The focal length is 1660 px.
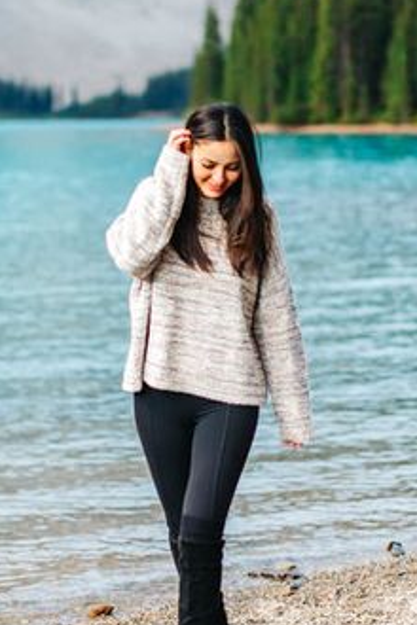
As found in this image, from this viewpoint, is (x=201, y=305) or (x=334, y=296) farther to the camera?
(x=334, y=296)

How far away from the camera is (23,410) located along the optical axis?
64.5 feet

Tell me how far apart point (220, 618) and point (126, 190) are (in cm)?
6369

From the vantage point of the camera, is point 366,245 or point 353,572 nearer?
point 353,572

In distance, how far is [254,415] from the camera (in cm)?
785

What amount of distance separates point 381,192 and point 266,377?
54.3 meters

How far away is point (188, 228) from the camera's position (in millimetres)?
7756

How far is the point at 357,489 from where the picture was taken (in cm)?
1513

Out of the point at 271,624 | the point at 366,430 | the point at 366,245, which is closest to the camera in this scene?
the point at 271,624

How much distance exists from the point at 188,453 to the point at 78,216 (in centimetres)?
4844

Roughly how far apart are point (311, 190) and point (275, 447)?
47.7m

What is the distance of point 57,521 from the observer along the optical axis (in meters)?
13.9

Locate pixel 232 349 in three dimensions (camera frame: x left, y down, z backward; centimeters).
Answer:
(-11, 17, -782)

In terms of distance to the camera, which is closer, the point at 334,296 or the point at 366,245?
the point at 334,296

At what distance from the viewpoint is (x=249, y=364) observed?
7.85 m

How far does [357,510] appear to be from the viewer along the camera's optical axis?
14219 mm

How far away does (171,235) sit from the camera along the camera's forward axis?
774 cm

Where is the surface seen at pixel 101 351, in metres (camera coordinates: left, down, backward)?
(1.61, 0.58, -25.02)

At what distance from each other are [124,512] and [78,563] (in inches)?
69.5

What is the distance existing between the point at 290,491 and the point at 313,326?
40.4ft

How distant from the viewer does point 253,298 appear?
790cm

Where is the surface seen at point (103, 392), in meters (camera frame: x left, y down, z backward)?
(1.33, 1.02, -21.01)

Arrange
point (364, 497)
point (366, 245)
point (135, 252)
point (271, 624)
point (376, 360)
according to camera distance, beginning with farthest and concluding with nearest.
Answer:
point (366, 245) → point (376, 360) → point (364, 497) → point (271, 624) → point (135, 252)
